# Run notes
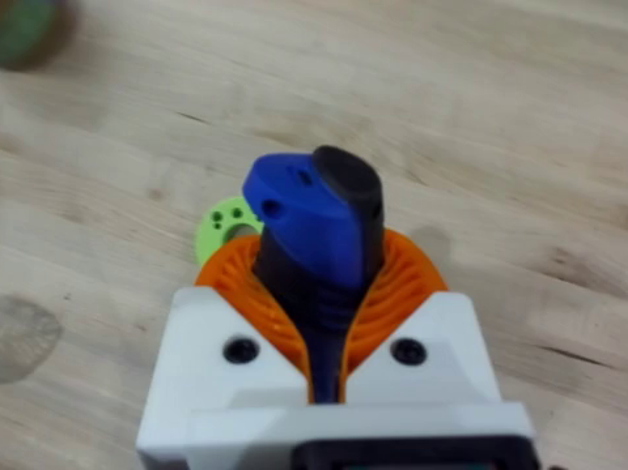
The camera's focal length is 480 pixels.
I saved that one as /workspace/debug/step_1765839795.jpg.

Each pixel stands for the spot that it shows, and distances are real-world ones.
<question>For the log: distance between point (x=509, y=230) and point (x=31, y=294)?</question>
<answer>46.5cm</answer>
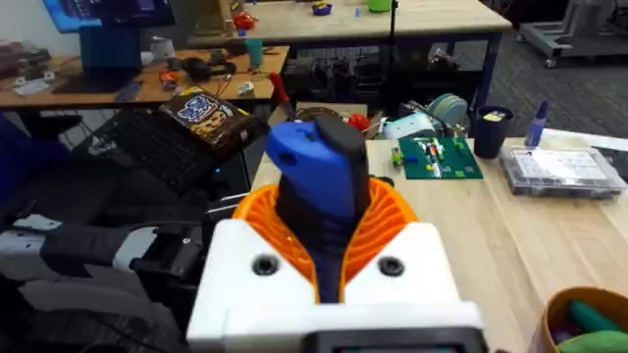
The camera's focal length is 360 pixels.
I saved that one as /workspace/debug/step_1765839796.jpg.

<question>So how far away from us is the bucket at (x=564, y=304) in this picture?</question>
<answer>45.6cm</answer>
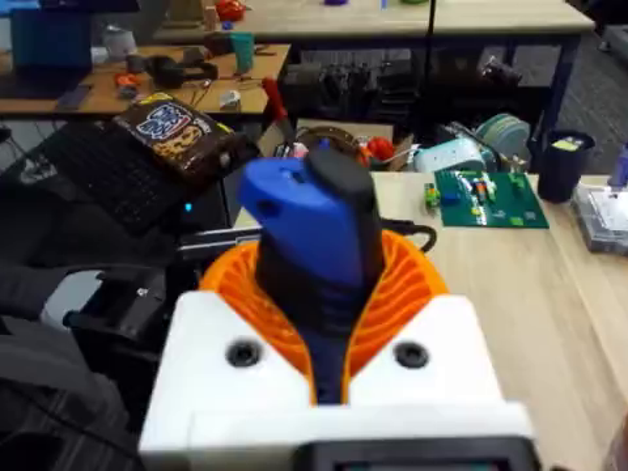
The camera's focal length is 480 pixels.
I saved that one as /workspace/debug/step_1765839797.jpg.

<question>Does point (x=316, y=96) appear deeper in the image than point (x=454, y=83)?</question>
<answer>Yes</answer>
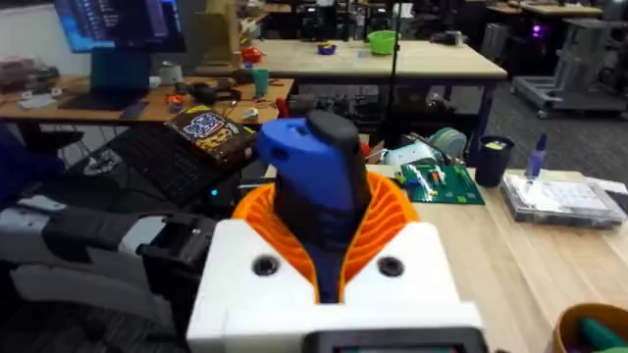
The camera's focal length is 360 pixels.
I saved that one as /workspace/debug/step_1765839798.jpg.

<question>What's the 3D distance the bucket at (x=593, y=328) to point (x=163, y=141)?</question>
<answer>105.6cm</answer>
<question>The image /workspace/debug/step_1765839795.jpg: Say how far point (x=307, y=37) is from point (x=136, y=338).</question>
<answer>33.9cm</answer>
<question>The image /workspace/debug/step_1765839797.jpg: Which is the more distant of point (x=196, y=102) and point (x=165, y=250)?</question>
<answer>Point (x=165, y=250)</answer>
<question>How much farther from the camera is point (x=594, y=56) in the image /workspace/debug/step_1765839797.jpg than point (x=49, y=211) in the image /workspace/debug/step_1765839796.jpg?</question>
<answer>232.8cm</answer>
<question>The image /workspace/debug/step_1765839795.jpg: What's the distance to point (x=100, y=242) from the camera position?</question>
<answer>47.8cm</answer>
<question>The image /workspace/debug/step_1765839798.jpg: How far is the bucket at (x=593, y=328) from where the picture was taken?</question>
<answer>43.2cm</answer>
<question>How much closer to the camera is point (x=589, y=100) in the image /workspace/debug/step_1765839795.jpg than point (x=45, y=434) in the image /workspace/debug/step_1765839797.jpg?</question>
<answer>115.6cm</answer>
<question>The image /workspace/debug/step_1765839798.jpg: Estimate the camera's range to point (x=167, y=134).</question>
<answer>109.5cm</answer>
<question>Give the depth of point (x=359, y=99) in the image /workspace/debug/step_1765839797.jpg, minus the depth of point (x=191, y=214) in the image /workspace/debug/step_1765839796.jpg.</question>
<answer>86.2cm</answer>
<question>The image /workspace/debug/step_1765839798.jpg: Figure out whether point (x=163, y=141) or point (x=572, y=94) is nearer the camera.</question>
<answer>Point (x=163, y=141)</answer>
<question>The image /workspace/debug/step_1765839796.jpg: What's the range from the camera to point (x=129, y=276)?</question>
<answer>39.4cm</answer>
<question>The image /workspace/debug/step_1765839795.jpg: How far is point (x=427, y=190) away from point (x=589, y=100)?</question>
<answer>16.4cm</answer>
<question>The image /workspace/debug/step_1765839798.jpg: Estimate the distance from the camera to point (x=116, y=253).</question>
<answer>37.8cm</answer>
